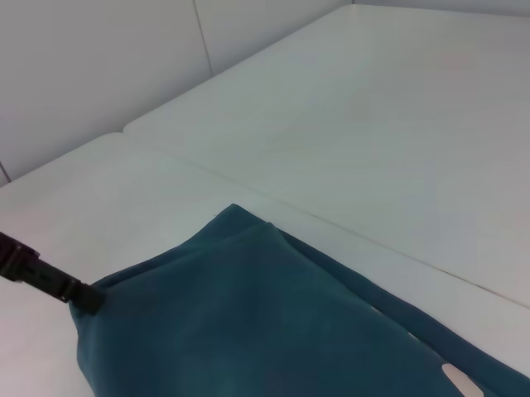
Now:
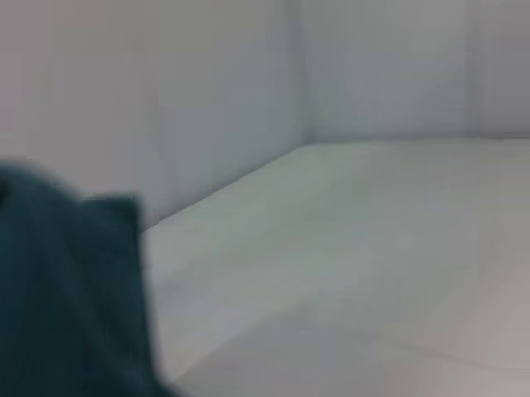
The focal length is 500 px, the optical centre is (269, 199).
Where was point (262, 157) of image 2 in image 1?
[280, 26]
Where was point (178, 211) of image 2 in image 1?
[190, 87]
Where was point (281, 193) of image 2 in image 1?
[299, 74]
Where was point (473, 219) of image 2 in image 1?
[500, 129]
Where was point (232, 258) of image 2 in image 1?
[248, 153]
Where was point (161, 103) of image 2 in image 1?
out of view
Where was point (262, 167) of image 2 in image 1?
[278, 38]
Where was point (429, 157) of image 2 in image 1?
[461, 41]
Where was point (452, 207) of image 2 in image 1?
[480, 111]
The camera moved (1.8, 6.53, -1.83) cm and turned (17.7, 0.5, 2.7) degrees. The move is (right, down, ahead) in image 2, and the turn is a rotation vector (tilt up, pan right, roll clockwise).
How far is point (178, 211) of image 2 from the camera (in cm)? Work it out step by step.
Match in image 1: (190, 87)
Lens distortion: small
Without the rotation = (190, 87) rotated by (-17.7, -0.5, -2.7) degrees = (186, 247)
Shift in y = 247 - 211 = 36 px
Pixels from centre = 247 - 199 = 48 px
Depth = (focal length * move down - pixels from centre * move ahead) / shift = (500 * 6.53 - 48 * (-1.83)) / 36 = (3265 - (-87.84)) / 36 = 3352.84 / 36 = 93.1 cm
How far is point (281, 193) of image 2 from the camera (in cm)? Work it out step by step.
Match in image 1: (299, 74)
Lens distortion: small
Without the rotation = (299, 74) rotated by (-17.7, -0.5, -2.7) degrees = (292, 230)
Shift in y = 230 - 193 = 37 px
Pixels from centre = 230 - 199 = 31 px
Depth = (focal length * move down - pixels from centre * move ahead) / shift = (500 * 6.53 - 31 * (-1.83)) / 37 = (3265 - (-56.73)) / 37 = 3321.73 / 37 = 89.8 cm
